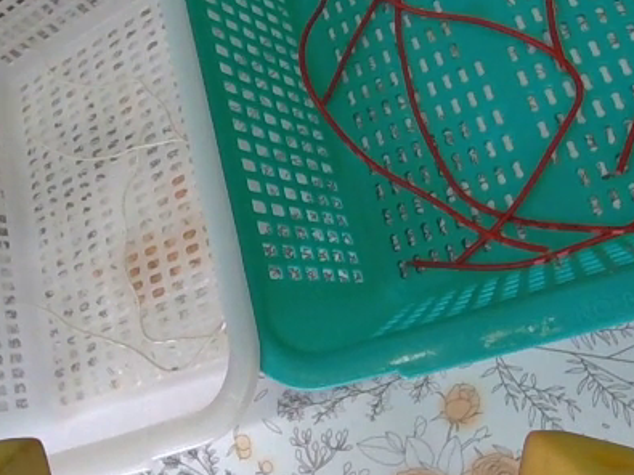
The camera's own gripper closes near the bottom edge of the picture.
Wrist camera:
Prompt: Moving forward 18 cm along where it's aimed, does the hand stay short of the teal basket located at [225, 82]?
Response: yes

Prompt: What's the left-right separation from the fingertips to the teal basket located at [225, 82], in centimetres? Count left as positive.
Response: 2.4

